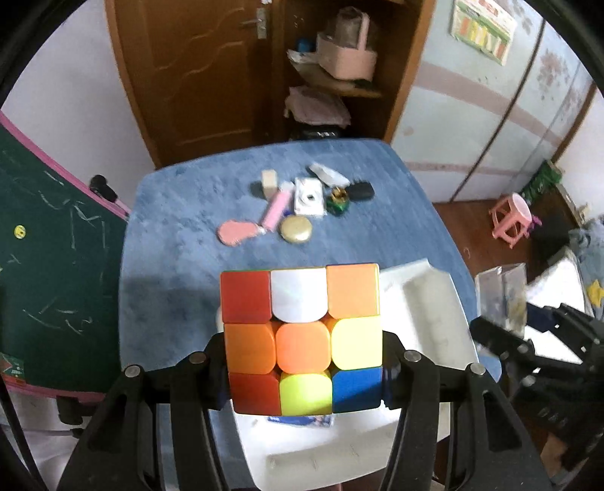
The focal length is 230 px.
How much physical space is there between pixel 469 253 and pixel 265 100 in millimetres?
1525

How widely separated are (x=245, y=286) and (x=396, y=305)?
1.050 ft

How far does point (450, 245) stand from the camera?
39.8cm

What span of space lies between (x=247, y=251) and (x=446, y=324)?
0.328 metres

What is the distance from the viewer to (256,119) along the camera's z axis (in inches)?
47.47

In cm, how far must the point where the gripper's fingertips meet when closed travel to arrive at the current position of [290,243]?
25.4

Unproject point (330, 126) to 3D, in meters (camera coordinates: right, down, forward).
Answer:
(0.132, -0.592, 0.972)

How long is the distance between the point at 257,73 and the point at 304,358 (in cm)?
133.5

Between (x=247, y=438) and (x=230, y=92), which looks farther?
(x=230, y=92)

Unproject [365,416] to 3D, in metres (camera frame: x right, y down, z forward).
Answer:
(0.087, 0.227, 0.256)

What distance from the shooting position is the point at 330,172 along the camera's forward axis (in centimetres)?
42.6

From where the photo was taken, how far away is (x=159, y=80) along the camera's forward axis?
790 mm

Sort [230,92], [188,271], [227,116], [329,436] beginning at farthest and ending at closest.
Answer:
[227,116] → [230,92] → [188,271] → [329,436]

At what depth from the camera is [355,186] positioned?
423 millimetres

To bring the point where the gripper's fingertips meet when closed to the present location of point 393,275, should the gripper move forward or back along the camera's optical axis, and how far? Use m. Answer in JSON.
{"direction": "forward", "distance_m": 0.160}

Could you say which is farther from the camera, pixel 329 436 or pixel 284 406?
pixel 329 436

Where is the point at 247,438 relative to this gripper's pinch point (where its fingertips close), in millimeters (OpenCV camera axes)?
(-60, 166, 55)

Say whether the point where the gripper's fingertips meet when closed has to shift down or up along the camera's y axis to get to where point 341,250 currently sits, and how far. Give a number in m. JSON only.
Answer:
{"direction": "up", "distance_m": 0.038}

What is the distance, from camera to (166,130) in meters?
1.075

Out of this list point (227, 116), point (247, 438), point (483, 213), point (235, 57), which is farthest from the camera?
point (483, 213)

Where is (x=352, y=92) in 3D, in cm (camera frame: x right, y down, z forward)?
(17.3, -56.0, 66.3)

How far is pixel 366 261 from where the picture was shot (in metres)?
0.371

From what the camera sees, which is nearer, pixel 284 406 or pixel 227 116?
pixel 284 406

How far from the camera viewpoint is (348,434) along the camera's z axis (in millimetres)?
242

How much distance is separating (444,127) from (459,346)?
0.957m

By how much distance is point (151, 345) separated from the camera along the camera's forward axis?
0.920ft

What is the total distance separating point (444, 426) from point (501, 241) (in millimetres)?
1706
